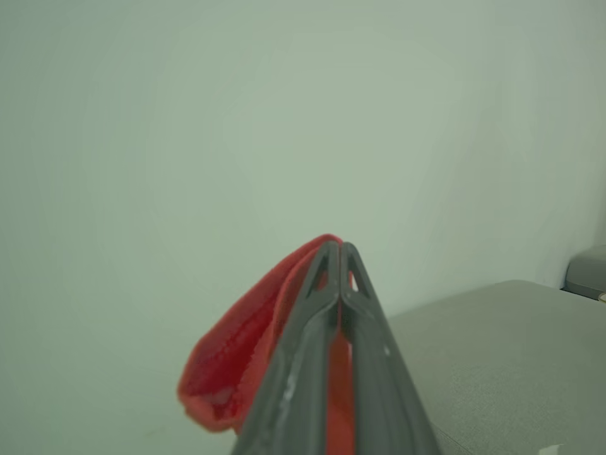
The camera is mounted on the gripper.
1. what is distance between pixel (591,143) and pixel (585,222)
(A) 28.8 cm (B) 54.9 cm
B
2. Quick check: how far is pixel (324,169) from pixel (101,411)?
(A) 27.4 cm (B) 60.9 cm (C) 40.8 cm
B
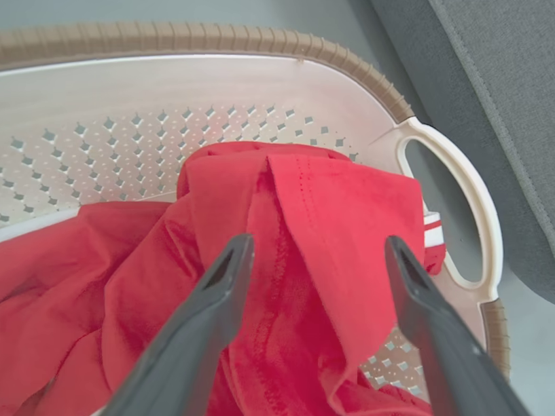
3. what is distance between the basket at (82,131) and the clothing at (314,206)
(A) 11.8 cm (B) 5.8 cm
A
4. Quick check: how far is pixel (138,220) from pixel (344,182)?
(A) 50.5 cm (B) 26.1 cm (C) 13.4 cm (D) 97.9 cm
C
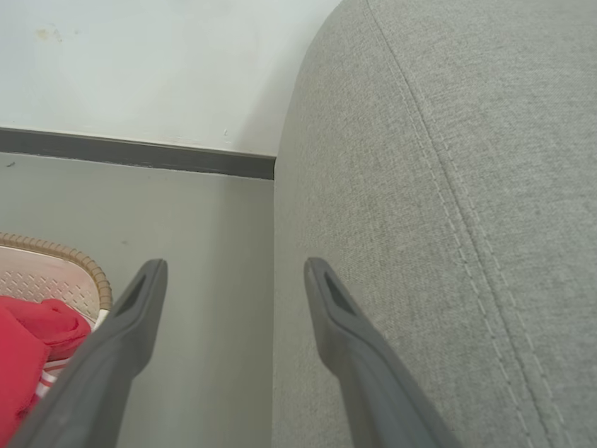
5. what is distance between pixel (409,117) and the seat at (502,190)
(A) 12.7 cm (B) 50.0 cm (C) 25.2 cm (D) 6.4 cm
D
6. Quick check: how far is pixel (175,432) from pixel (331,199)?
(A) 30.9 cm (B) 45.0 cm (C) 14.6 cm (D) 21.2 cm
A
